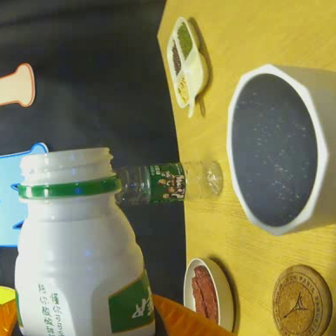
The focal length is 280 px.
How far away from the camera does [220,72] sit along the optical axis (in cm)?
38.4

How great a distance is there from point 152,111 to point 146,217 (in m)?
0.346

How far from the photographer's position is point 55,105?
2.603 feet

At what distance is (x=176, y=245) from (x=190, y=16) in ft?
2.076

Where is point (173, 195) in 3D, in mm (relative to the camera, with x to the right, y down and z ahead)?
(8, 41, 378)

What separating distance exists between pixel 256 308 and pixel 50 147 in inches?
28.23

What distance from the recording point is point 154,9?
0.801 meters

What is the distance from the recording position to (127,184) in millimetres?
366

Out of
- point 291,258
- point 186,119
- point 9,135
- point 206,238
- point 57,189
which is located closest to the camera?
point 57,189

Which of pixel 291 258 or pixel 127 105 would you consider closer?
pixel 291 258

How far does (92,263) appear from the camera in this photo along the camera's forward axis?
0.279 ft

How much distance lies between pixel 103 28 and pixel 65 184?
939mm

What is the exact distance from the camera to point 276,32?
24.0 cm

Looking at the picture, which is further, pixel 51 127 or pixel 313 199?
pixel 51 127

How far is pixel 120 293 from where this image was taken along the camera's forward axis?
88 millimetres

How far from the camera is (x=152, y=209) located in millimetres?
761

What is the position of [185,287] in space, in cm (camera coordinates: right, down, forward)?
(3.7, 21.4, 41.7)

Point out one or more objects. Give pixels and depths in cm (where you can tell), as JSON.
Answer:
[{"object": "bottle", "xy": [82, 277], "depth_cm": 8.2}, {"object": "cup", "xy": [317, 151]}]
